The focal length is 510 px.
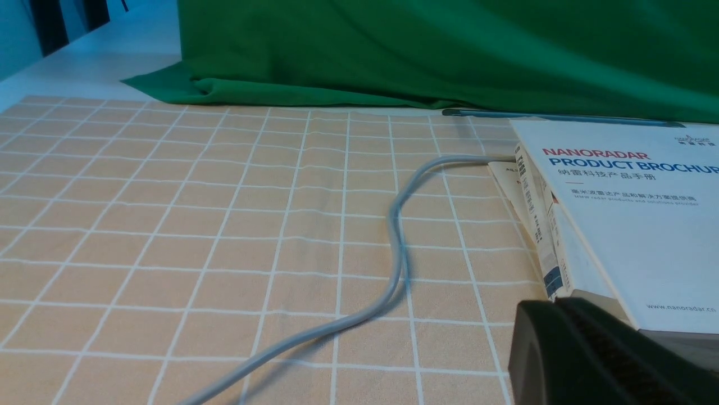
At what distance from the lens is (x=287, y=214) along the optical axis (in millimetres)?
402

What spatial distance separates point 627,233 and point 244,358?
0.258 m

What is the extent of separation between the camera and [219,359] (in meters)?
0.282

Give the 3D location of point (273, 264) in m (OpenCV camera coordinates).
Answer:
(-0.061, 0.038, 0.352)

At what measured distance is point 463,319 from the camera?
31.9 cm

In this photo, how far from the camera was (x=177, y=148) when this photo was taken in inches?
18.93

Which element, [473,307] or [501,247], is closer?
[473,307]

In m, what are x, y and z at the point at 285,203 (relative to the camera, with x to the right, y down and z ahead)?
(-0.063, -0.004, 0.415)

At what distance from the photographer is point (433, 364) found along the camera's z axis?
28.8 centimetres

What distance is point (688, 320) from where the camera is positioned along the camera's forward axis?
27.6cm

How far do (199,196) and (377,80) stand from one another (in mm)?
270

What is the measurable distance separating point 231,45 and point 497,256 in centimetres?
38.7

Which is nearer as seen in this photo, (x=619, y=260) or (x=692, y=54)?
(x=619, y=260)

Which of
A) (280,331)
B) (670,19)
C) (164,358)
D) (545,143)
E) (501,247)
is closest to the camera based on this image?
(164,358)

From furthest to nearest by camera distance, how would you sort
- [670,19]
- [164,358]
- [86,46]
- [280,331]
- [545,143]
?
[86,46] > [670,19] > [545,143] > [280,331] > [164,358]

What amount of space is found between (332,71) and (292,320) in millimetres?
358

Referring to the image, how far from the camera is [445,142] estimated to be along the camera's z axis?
52.7 cm

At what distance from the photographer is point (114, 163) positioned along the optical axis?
450 mm

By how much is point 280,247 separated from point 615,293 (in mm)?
218

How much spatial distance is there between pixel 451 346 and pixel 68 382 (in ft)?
0.684

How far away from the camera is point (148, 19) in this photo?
2.766 ft

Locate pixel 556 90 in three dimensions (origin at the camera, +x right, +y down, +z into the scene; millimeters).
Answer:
(226, -137, 589)

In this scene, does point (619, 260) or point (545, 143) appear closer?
point (619, 260)
